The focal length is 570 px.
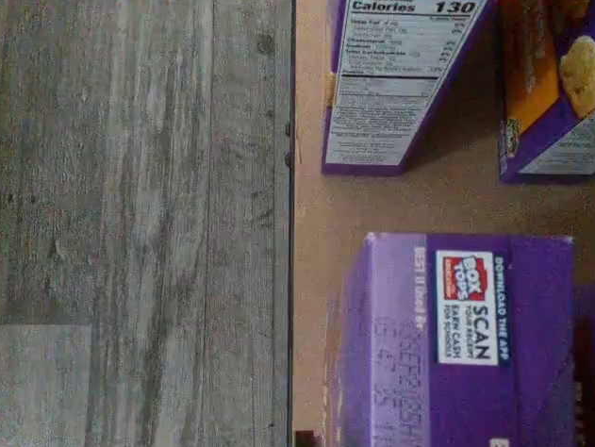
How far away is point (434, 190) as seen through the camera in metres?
0.337

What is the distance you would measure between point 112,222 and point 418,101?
253 millimetres

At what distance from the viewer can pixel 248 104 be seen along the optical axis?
42.5 centimetres

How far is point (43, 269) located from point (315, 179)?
0.203 meters

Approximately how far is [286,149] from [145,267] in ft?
0.430

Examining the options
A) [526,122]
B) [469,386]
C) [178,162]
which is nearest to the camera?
[469,386]

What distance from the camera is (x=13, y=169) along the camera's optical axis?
0.414 metres

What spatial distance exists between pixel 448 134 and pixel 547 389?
0.800 feet

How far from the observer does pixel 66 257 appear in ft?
1.312

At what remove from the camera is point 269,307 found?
39.4 centimetres

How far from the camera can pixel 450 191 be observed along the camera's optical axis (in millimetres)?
337

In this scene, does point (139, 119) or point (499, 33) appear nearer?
point (499, 33)

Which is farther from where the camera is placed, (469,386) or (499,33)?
(499,33)

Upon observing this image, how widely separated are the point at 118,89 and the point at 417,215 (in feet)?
0.796

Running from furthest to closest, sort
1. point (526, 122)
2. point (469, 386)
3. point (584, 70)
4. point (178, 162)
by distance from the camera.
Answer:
point (178, 162) → point (526, 122) → point (584, 70) → point (469, 386)

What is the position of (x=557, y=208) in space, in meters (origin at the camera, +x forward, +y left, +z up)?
(0.335, -0.153, 0.009)

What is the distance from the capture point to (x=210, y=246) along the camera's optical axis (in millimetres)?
402

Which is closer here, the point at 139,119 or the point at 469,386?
the point at 469,386

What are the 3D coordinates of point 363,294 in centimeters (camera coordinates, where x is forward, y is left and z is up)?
(13.3, -1.6, -1.7)

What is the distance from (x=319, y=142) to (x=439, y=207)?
0.082m

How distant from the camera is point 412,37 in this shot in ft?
0.619

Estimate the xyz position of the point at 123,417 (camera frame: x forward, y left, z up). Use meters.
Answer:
(0.377, 0.115, -0.128)

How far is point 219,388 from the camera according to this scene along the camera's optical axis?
1.252ft
